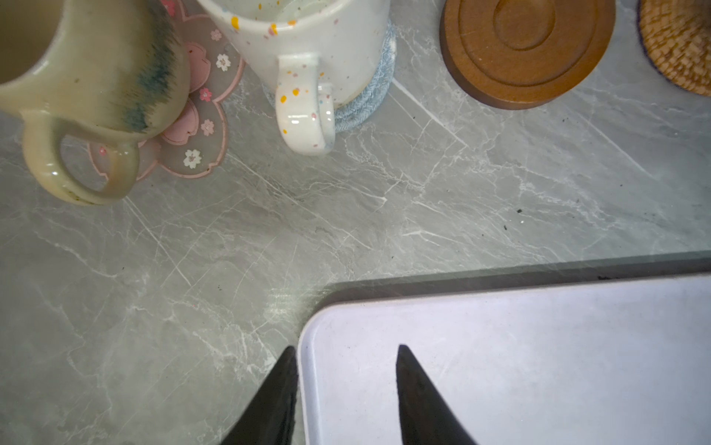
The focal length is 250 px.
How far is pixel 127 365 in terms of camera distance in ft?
0.687

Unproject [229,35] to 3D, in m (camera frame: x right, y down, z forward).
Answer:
(-0.049, -0.072, 0.105)

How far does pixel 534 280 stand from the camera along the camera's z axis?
0.590ft

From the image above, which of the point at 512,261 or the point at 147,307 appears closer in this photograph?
the point at 512,261

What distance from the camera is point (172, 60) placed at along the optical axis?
15.3 cm

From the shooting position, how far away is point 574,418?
177mm

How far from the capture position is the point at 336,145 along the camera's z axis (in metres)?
0.191

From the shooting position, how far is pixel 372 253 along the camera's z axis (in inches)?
7.47

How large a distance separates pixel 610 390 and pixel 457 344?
0.107 meters

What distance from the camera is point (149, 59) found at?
13.9 centimetres

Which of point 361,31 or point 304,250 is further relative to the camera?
point 304,250

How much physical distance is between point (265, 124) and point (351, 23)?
0.383 ft

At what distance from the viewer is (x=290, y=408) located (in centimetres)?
8.3

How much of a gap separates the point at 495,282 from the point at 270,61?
0.633 ft

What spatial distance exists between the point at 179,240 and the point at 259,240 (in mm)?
68

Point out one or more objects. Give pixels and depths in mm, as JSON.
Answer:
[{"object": "beige cup", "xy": [88, 66], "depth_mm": 119}, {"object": "pink flower coaster", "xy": [196, 131], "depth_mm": 199}, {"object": "speckled cup", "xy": [308, 38], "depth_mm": 96}, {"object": "blue crocheted coaster", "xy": [365, 104], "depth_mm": 183}]

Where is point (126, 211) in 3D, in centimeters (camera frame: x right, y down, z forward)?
(-18.3, -0.5, 20.7)

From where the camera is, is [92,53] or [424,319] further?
[424,319]
